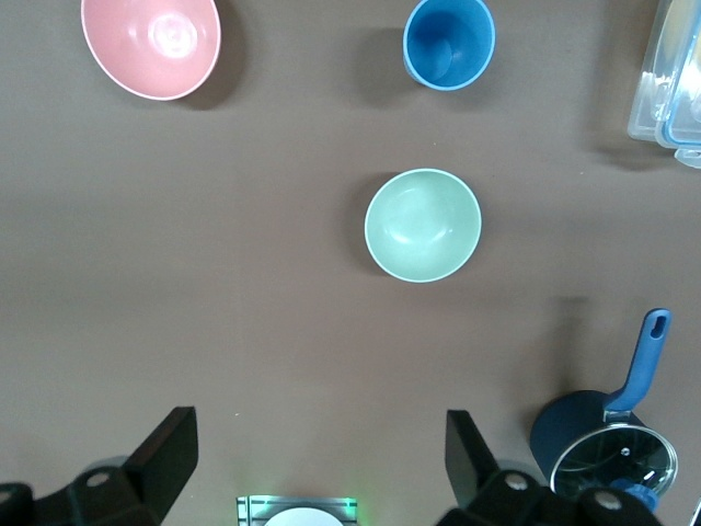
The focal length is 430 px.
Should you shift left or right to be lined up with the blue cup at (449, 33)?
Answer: right
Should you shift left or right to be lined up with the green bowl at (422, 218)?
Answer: right
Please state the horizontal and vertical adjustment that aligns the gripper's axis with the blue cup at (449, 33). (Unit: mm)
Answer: right 118 millimeters / up 274 millimeters
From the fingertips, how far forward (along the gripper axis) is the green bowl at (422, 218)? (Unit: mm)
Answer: 385 millimeters
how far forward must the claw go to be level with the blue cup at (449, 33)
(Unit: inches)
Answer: 12.8 inches
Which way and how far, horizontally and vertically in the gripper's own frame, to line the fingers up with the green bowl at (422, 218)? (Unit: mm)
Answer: right 102 millimeters / up 74 millimeters
